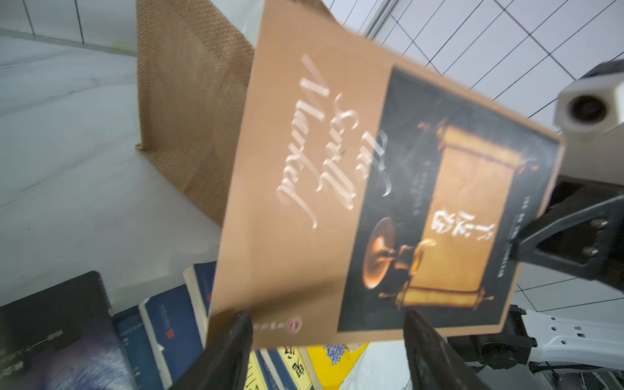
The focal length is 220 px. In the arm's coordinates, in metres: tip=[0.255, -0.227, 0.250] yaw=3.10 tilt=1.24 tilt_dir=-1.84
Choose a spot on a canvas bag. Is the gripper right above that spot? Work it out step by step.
Canvas bag: at (193, 50)
Spot straight below the gripper: (299, 329)
Error right in the picture: about -0.113 m
Error up in the picture: about 0.182 m
Picture right, in the arm's axes = (cos(yaw), sin(yaw)) = (cos(3.10), sin(3.10)) = (-0.999, 0.042)
Picture up, in the arm's axes = (-sin(yaw), cos(yaw)) = (-0.042, -0.999)
Move = error right * picture right + error up * picture up = -0.113 * (-0.999, 0.042) + 0.182 * (-0.042, -0.999) = (0.105, -0.187) m
Target = tip + move = (0.255, -0.227) + (0.105, -0.187) = (0.360, -0.414) m
Length of the move = sqrt(0.105^2 + (-0.187)^2) = 0.214 m
Lined up (within 0.02 m)? 0.214 >= 0.02, so no
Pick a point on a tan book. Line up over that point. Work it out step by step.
Tan book: at (393, 177)
Spot straight below the gripper: (299, 329)
Error right in the picture: about 0.017 m
Error up in the picture: about 0.056 m
Picture right, in the arm's axes = (cos(yaw), sin(yaw)) = (cos(3.10), sin(3.10)) = (-0.999, 0.042)
Picture up, in the arm's axes = (-sin(yaw), cos(yaw)) = (-0.042, -0.999)
Move = error right * picture right + error up * picture up = 0.017 * (-0.999, 0.042) + 0.056 * (-0.042, -0.999) = (-0.019, -0.055) m
Target = tip + move = (0.255, -0.227) + (-0.019, -0.055) = (0.236, -0.282) m
Length of the move = sqrt((-0.019)^2 + (-0.055)^2) = 0.058 m
Lined up before moving (within 0.02 m)? 0.058 >= 0.02, so no
